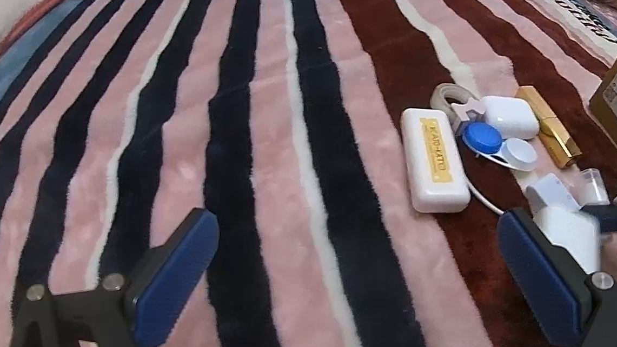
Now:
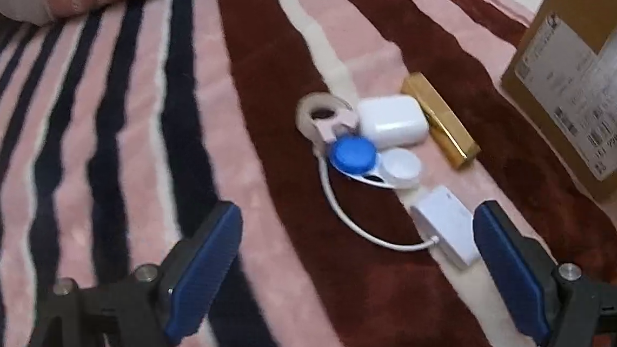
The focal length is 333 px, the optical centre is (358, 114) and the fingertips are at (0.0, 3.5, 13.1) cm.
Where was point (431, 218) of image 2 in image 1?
[545, 199]
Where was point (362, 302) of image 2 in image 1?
[488, 263]
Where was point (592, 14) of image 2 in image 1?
out of view
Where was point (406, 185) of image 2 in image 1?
[527, 168]
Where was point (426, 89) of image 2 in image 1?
[535, 97]
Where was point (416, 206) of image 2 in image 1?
[533, 187]
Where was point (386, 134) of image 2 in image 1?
[507, 126]
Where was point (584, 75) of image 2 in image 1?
out of view
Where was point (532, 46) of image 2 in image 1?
out of view
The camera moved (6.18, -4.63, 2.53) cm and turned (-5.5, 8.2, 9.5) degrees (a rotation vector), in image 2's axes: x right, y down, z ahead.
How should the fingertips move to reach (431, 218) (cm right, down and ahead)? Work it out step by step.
Match in image 1: (545, 199)
Lens distortion: noticeable, but triangulation still works here
With the camera's turn undone = (545, 199) rotated by (5.5, -8.2, -9.5) degrees = (492, 136)
Shift in y = 136 - 218 = -82 px
Pixels from centre = 136 - 114 = 22 px
Depth = (focal length * move down - pixels from centre * move ahead) / shift = (333 * (-4.63) - 22 * 2.53) / (-82) = (-1541.79 - 55.66) / (-82) = -1597.45 / (-82) = 19.5 cm
Right of the camera ~ 4.5 cm
Down from the camera ~ 6.4 cm
From the fingertips = (right, down, depth) - fingertips = (4.5, 6.4, 19.5) - (0.0, 3.5, 13.1) = (4.5, 2.9, 6.4) cm
Between the fingers? no
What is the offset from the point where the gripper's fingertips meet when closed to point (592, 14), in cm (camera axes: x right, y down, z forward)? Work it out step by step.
Match in image 1: out of view, so can't triangulate
Depth by eye ~ 18.7 cm
Right of the camera ~ 16.8 cm
Down from the camera ~ -7.2 cm
From the fingertips = (right, down, depth) - fingertips = (16.8, -7.2, 18.7) - (0.0, 3.5, 13.1) = (16.8, -10.7, 5.6) cm
Between the fingers? no
